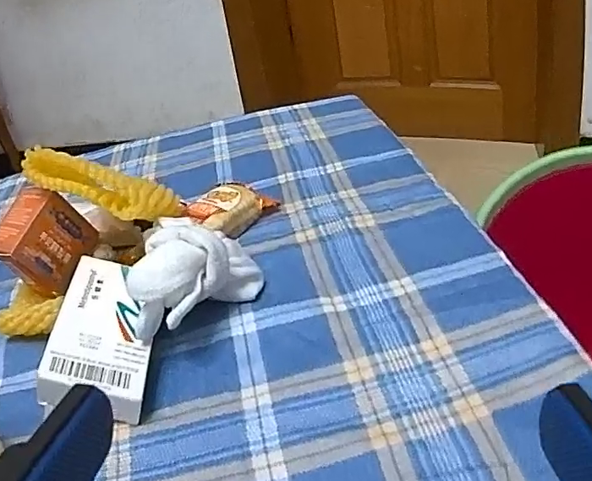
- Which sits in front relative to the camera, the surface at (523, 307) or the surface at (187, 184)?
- the surface at (523, 307)
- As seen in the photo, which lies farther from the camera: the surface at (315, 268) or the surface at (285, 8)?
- the surface at (285, 8)
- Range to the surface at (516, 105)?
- 1.48 m
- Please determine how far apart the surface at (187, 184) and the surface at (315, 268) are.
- 0.17 m
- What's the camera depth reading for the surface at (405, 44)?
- 1.51 m
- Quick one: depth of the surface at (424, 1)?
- 1.41 m
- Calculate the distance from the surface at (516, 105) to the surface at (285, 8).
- 0.79 m
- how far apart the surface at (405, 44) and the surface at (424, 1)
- 0.15 m
